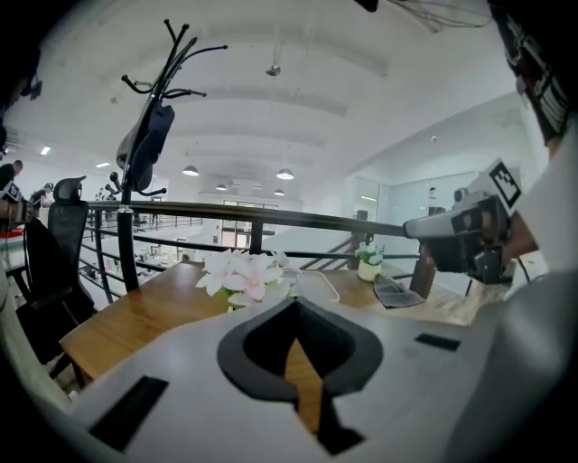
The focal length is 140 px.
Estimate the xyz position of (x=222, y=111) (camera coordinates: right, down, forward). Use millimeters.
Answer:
(-1731, -3037, 2590)

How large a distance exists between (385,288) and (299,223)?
0.511m

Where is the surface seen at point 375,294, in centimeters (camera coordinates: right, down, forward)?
(32.7, 24.5, 45.2)

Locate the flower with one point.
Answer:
[243,275]

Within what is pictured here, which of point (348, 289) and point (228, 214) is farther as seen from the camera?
point (228, 214)

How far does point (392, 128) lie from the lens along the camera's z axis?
57.10 inches

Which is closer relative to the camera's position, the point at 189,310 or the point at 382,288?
the point at 189,310

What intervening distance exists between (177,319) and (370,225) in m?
1.007

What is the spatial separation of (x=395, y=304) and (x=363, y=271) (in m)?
0.233

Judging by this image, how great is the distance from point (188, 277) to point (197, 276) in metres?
0.036

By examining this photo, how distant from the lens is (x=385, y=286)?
1.574 ft

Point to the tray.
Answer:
(318, 282)

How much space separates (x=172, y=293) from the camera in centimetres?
32.7

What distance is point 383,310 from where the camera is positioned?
0.351 m

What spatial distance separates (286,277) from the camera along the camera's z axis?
20.46 inches

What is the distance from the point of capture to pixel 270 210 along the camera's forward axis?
27.85 inches

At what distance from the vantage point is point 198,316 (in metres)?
0.274

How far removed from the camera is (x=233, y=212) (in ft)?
2.184
